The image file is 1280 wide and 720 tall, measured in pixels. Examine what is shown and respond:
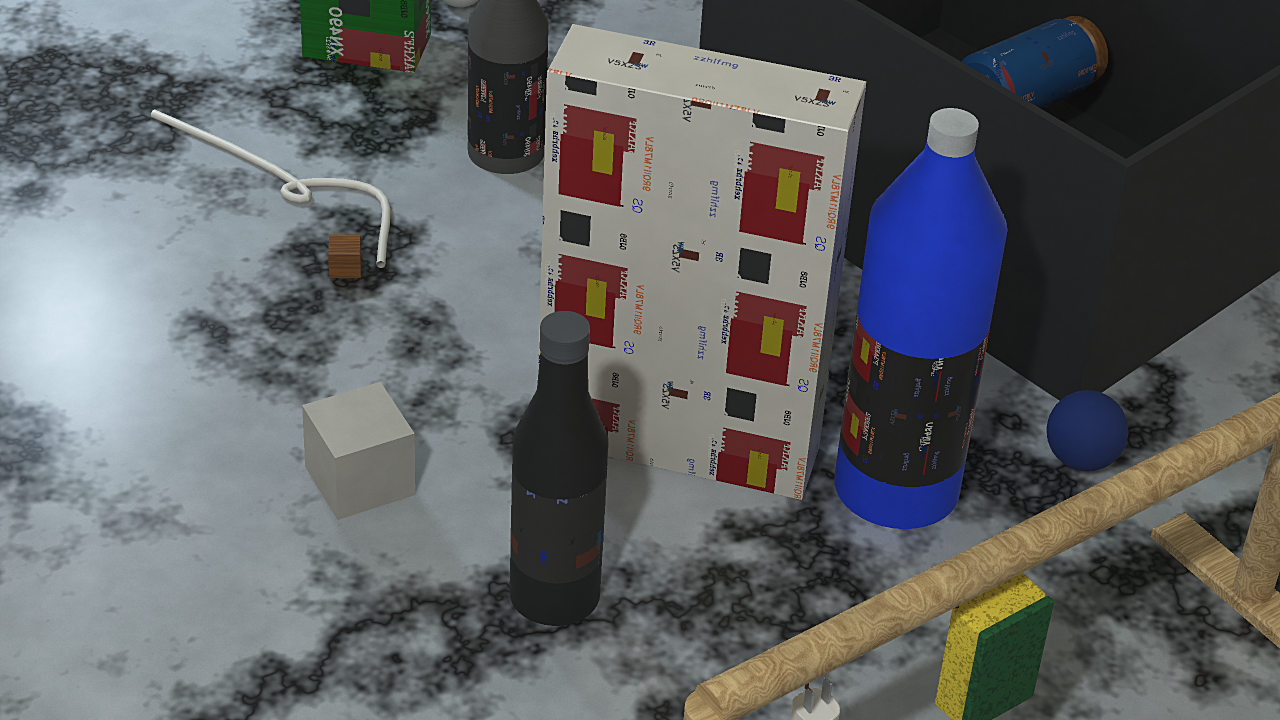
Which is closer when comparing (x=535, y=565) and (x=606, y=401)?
(x=535, y=565)

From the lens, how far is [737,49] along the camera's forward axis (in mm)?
1970

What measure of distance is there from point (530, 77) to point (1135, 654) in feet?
2.151

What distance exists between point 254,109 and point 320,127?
59 mm

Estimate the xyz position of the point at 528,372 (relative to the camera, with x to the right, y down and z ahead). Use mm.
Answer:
(-81, 9, 1865)

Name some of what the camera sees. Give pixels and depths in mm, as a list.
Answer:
- sponge (994, 650): 1489 mm

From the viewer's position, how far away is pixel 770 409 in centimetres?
173.2

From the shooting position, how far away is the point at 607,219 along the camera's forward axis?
5.466 ft

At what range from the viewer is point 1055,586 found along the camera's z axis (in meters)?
1.727

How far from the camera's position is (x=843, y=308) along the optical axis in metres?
1.937

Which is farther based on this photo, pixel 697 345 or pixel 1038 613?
pixel 697 345

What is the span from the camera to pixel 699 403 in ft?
5.729

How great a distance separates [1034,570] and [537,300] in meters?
0.434

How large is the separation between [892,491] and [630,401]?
189 mm

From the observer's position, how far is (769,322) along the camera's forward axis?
1684 millimetres

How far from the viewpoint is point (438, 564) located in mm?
1715

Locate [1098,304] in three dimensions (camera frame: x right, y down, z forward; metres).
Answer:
(0.320, -0.039, 1.796)

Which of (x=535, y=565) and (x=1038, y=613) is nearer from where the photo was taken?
(x=1038, y=613)
